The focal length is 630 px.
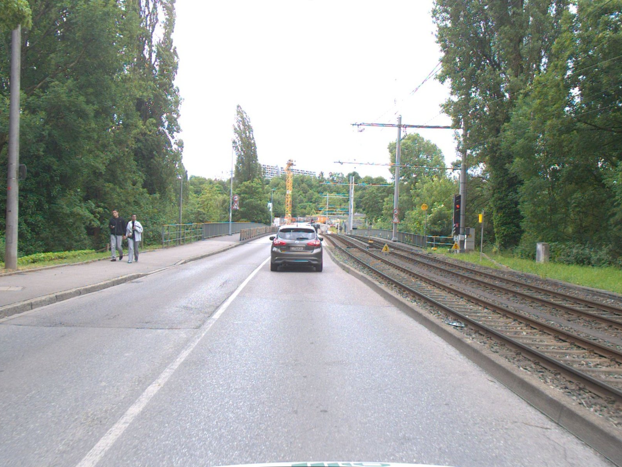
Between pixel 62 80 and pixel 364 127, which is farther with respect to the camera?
pixel 364 127

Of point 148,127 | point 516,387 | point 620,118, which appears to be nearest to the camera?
point 516,387

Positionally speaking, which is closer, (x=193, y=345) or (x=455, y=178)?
(x=193, y=345)

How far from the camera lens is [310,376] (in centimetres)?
660

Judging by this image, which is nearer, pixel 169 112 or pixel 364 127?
pixel 364 127

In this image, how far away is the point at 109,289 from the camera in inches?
583

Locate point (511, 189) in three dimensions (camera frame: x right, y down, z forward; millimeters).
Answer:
(11959, -2489, 37441)

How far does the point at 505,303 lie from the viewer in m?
16.2

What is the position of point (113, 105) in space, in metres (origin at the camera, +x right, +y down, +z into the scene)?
(-8.94, -5.52, 28.37)

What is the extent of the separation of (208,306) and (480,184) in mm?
38326

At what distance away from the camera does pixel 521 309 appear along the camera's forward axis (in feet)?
49.5

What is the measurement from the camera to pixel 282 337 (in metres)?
8.79

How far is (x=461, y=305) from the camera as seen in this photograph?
15.6m

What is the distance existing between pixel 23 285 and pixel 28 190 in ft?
47.3

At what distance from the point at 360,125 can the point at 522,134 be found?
11217mm

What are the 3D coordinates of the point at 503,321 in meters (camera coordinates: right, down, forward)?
(4.14, 1.81, 13.54)

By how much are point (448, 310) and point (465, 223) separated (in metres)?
32.9

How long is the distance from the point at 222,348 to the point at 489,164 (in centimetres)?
3340

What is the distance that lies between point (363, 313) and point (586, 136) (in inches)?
825

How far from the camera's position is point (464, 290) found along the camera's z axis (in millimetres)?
17766

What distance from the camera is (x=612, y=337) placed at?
11.6m

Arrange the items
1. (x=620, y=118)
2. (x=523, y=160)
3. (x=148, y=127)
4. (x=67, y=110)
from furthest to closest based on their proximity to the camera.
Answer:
(x=148, y=127), (x=523, y=160), (x=620, y=118), (x=67, y=110)

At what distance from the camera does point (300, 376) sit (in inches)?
261
